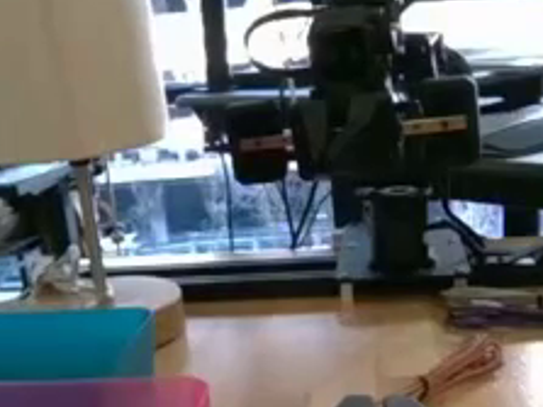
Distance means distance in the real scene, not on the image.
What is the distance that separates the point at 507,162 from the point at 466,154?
449 mm

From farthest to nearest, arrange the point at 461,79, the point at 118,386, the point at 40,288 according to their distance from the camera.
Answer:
the point at 40,288 > the point at 461,79 > the point at 118,386

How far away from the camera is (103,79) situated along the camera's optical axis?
0.616 metres

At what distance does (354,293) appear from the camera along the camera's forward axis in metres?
0.764

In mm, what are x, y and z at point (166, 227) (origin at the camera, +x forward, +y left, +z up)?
(3316, 433, -108)

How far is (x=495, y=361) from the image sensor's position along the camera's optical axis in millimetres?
576

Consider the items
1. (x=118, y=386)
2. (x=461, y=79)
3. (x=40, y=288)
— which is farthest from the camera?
(x=40, y=288)

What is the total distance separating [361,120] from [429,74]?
10.8cm

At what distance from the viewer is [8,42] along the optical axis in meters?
0.599

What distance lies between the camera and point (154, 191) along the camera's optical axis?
3298 millimetres

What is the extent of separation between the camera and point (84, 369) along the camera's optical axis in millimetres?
581

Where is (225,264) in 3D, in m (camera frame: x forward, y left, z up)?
(0.845, 0.049, -0.067)

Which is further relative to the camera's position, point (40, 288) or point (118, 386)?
point (40, 288)

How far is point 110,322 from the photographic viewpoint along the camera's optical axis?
1.888ft

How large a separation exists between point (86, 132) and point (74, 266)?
0.174 meters

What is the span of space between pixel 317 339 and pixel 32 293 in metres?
0.267

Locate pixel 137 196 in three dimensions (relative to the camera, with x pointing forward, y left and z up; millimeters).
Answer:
(3305, 550, 22)

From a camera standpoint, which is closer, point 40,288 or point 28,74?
point 28,74

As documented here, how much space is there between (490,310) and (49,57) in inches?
16.18

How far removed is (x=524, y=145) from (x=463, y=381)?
57.3cm

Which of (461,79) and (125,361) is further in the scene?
(461,79)

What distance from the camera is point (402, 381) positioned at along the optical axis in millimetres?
562

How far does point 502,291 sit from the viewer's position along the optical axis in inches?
27.85
